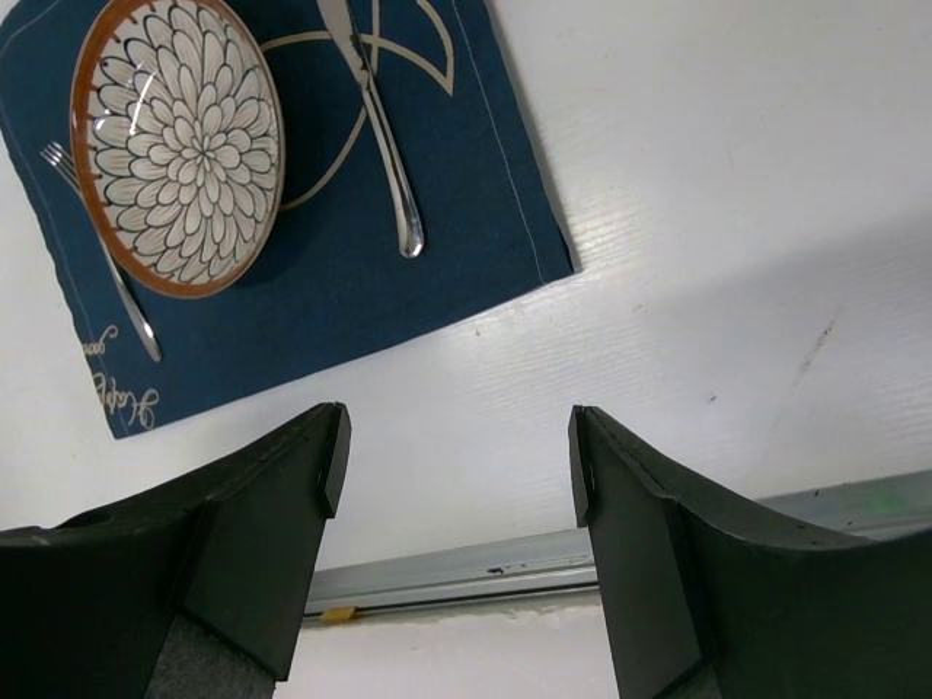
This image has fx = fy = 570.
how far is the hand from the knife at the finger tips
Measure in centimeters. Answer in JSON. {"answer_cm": 26.5}
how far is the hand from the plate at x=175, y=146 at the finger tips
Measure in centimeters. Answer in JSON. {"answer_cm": 38.8}
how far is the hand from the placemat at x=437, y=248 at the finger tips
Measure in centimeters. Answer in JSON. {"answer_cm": 22.1}
